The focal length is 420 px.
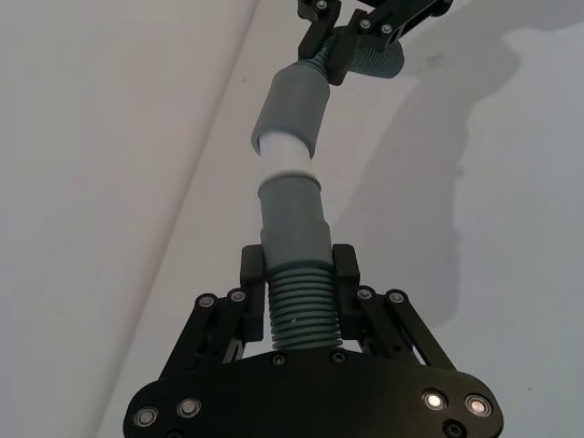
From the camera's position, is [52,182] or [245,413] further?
[52,182]

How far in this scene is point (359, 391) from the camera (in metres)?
0.102

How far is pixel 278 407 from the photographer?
98 mm

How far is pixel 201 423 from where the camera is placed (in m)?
0.094

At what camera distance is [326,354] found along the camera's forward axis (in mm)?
111

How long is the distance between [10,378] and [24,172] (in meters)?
0.183

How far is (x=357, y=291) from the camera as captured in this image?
0.477ft

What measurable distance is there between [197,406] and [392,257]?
223 millimetres

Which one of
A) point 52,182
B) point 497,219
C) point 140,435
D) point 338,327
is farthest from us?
point 52,182

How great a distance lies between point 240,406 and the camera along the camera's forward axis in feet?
0.322

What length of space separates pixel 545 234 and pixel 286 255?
198 millimetres

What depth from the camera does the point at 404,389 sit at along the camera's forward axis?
102mm

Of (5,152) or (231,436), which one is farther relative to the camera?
(5,152)

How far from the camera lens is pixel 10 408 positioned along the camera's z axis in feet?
1.206

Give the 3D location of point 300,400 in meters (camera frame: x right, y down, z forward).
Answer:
(0.002, 0.043, 0.100)

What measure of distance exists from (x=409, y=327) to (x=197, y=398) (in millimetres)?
68

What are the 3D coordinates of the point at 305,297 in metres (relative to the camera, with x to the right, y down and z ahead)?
(0.005, 0.026, 0.144)

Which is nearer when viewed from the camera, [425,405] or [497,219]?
[425,405]

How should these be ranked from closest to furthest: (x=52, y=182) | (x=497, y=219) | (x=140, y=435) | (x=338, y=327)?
(x=140, y=435) → (x=338, y=327) → (x=497, y=219) → (x=52, y=182)

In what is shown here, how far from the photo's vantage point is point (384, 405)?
9.8cm

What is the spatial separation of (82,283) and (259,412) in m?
0.390

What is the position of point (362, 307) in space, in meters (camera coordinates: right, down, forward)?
(0.023, 0.029, 0.140)

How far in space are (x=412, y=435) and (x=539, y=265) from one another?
0.676ft
